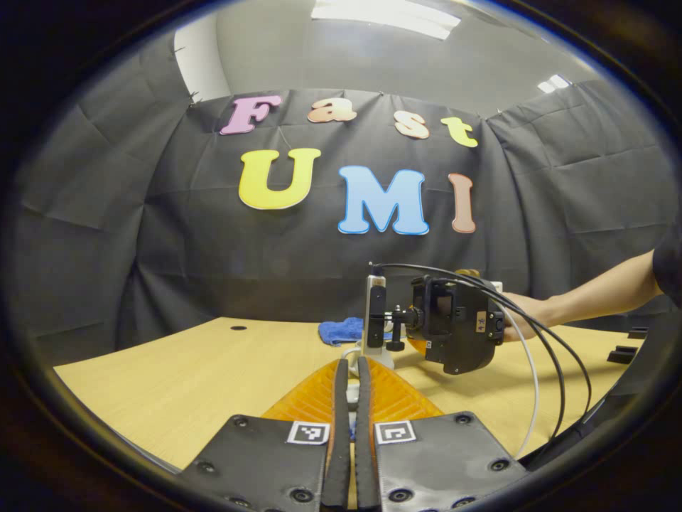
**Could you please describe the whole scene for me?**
This is a wide fisheye view of a light wooden table, with a gripper's orange fingers and black body in the foreground. A person's arm reaches in from the right, holding a black device with cables attached, and a blue cloth lies on the table behind it. Black fabric covers the walls at the back, decorated with colourful letters that spell "Fast UMI".

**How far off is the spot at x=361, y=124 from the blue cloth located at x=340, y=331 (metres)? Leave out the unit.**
1.084

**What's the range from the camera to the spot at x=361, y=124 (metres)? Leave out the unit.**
0.969

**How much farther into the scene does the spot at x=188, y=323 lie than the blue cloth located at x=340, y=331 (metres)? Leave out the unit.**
0.159

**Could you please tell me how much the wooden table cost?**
Sorry, the photo can't show its price.

